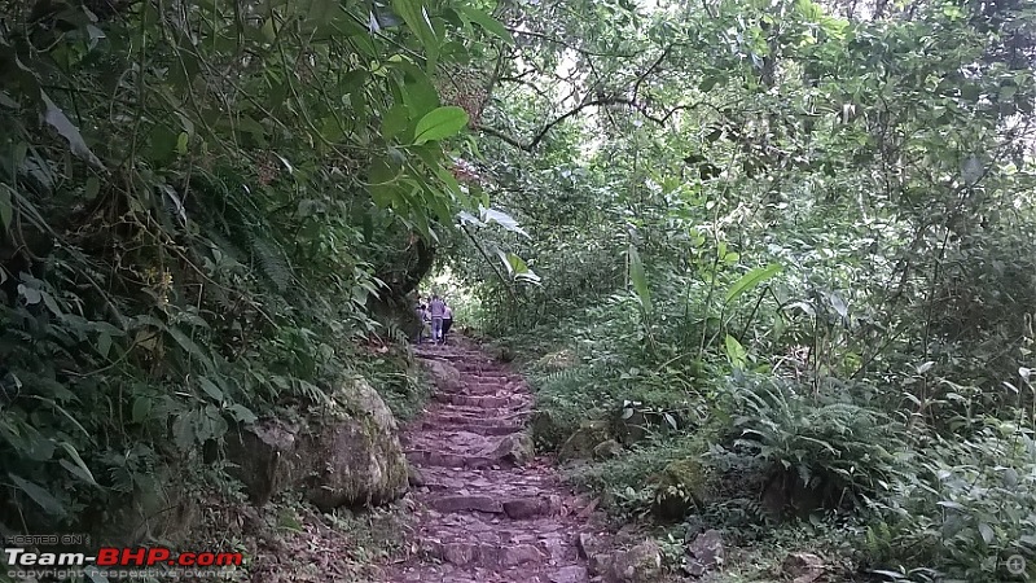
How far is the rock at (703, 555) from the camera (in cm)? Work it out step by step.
Opposite edges: (702, 532), (702, 575)
True size ≈ 24.6 cm
Apparent size = 575 - 532 = 43 px
Focal length ≈ 710 px
Distance from the camera = focal length · true size / apparent size = 710 · 24.6 / 43 = 406.2 cm
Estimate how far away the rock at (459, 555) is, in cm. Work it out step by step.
Opposite edges: (441, 553), (474, 554)
True size ≈ 21.9 cm
Apparent size = √((474 - 441)² + (554 - 553)²) = 33 px
Distance from the camera = focal length · true size / apparent size = 710 · 21.9 / 33 = 471.2 cm
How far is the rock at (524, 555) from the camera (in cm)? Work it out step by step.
Opposite edges: (499, 561), (544, 555)
True size ≈ 29.6 cm
Apparent size = √((544 - 499)² + (561 - 555)²) = 45 px
Distance from the camera = focal length · true size / apparent size = 710 · 29.6 / 45 = 467.0 cm
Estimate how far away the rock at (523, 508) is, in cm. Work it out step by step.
Opposite edges: (503, 511), (549, 504)
True size ≈ 35.9 cm
Apparent size = √((549 - 503)² + (511 - 504)²) = 47 px
Distance from the camera = focal length · true size / apparent size = 710 · 35.9 / 47 = 542.3 cm
